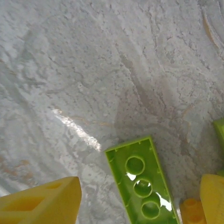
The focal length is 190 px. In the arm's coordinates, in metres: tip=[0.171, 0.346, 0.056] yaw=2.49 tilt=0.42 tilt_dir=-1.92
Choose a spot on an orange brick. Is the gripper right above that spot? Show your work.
Orange brick: at (191, 213)
Spot straight below the gripper: (145, 166)
Offset right in the picture: about 0.028 m
Offset up in the picture: about -0.029 m
Picture right, in the arm's axes = (cos(yaw), sin(yaw)) = (cos(2.49), sin(2.49)) = (-0.795, 0.606)
Picture up, in the arm's axes = (-sin(yaw), cos(yaw)) = (-0.606, -0.795)
Move = offset right * picture right + offset up * picture up = 0.028 * (-0.795, 0.606) + (-0.029) * (-0.606, -0.795) = (-0.005, 0.040) m
Goal = tip + move = (0.171, 0.346) + (-0.005, 0.040) = (0.166, 0.386) m
Distance to move = sqrt((-0.005)^2 + 0.040^2) = 0.040 m
Lined up (within 0.02 m)? 0.040 >= 0.02, so no
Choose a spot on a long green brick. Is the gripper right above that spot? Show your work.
Long green brick: at (147, 199)
Spot straight below the gripper: (145, 166)
Offset right in the picture: about 0.001 m
Offset up in the picture: about -0.022 m
Picture right, in the arm's axes = (cos(yaw), sin(yaw)) = (cos(2.49), sin(2.49)) = (-0.795, 0.606)
Picture up, in the arm's axes = (-sin(yaw), cos(yaw)) = (-0.606, -0.795)
Move = offset right * picture right + offset up * picture up = 0.001 * (-0.795, 0.606) + (-0.022) * (-0.606, -0.795) = (0.013, 0.018) m
Goal = tip + move = (0.171, 0.346) + (0.013, 0.018) = (0.184, 0.364) m
Distance to move = sqrt(0.013^2 + 0.018^2) = 0.022 m
Lined up (within 0.02 m)? 0.022 >= 0.02, so no
